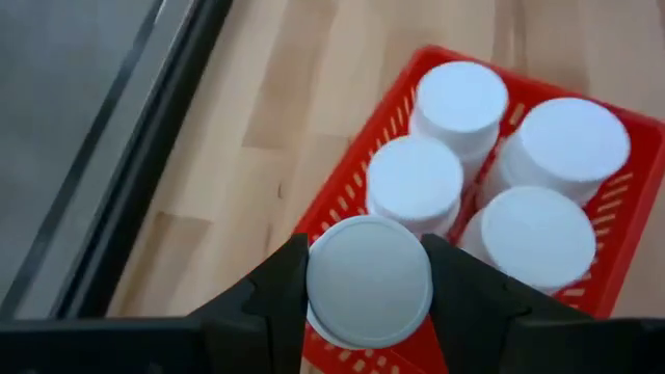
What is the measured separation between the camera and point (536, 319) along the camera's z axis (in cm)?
5.7

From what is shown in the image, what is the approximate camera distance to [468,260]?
0.08 meters

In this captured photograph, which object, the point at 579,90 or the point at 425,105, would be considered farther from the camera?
the point at 579,90

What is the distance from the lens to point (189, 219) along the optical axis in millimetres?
219

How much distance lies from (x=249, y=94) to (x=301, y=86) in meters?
0.04

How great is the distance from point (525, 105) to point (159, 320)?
168mm

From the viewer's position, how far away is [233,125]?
0.24 m

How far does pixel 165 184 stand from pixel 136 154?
0.089 ft

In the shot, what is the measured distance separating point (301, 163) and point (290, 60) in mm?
90

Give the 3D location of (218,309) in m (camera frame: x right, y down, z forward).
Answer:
(-0.021, 0.022, 0.061)

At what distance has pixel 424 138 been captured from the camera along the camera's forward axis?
0.431ft

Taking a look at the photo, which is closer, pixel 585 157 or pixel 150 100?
pixel 585 157

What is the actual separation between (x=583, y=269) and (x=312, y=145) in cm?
16.1

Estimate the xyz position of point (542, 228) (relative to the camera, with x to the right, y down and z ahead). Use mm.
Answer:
(69, 13, 111)

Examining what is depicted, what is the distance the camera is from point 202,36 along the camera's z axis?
265mm

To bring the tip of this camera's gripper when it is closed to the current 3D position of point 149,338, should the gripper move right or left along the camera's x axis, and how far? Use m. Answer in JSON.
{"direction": "left", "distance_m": 0.030}

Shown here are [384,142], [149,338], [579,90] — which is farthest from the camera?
[579,90]

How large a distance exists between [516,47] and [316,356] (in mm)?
231

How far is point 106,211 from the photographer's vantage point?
0.21 metres

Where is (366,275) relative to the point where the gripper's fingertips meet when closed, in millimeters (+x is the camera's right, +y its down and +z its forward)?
(-2, 4, -19)

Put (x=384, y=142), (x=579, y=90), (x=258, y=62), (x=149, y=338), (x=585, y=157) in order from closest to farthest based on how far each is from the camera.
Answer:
1. (x=149, y=338)
2. (x=585, y=157)
3. (x=384, y=142)
4. (x=579, y=90)
5. (x=258, y=62)

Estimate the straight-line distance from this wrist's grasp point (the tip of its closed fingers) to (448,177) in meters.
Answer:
0.04

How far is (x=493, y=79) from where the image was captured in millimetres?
136

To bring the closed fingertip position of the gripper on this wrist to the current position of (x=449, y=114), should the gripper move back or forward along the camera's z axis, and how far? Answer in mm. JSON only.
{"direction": "forward", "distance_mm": 24}

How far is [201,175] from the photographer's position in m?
0.23

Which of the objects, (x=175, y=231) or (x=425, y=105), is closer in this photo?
(x=425, y=105)

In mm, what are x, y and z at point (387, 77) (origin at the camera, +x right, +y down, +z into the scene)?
(36, -79, 236)
